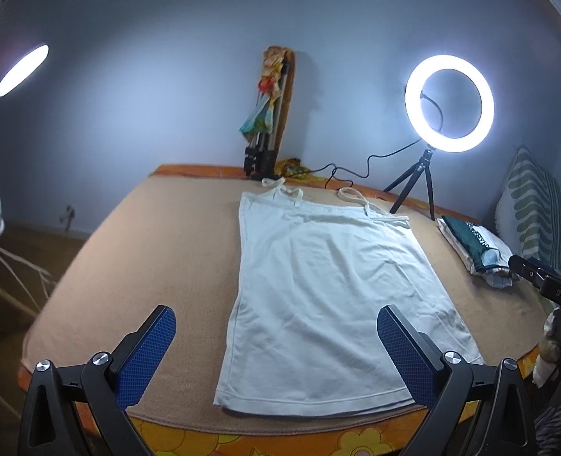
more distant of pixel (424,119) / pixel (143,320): pixel (424,119)
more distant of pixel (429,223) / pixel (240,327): pixel (429,223)
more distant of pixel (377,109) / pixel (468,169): pixel (468,169)
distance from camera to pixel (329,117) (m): 0.591
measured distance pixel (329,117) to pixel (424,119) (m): 0.257
